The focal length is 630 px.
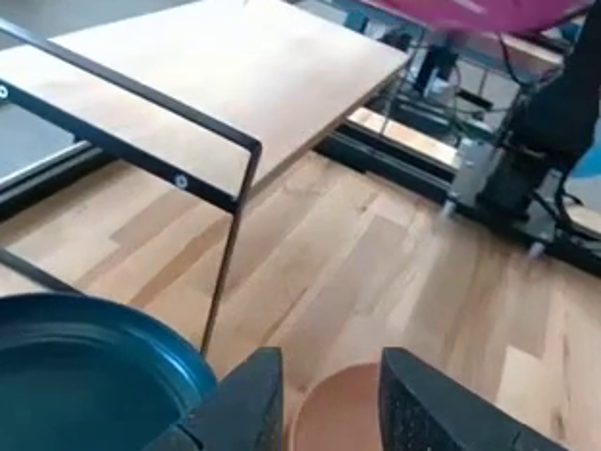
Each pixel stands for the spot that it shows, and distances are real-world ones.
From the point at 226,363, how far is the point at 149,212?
0.609 feet

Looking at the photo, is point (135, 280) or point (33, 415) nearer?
point (33, 415)

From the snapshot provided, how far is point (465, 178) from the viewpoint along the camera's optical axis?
2.504ft

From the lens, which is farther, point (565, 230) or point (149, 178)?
point (565, 230)

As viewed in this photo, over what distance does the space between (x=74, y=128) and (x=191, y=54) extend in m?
0.159

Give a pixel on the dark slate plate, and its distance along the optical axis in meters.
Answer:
[8,419], 0.342 meters

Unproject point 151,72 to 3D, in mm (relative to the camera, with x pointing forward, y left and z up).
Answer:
(448, 106, 108)

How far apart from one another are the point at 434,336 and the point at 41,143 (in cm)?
203.2

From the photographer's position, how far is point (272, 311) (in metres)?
0.502

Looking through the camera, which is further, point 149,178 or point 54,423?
point 149,178

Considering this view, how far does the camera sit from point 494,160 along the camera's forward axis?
2.397 feet

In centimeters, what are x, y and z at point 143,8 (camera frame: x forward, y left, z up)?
(354.1, 88.1, 120.5)

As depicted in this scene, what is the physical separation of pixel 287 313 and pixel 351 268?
104 millimetres

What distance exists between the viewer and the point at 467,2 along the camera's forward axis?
0.399 metres

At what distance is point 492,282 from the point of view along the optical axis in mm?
640

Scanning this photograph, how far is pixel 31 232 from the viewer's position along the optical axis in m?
0.493

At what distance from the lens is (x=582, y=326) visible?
0.620 metres

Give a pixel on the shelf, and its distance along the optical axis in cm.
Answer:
(220, 72), 48.5 cm

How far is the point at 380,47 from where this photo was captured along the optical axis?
2.205ft
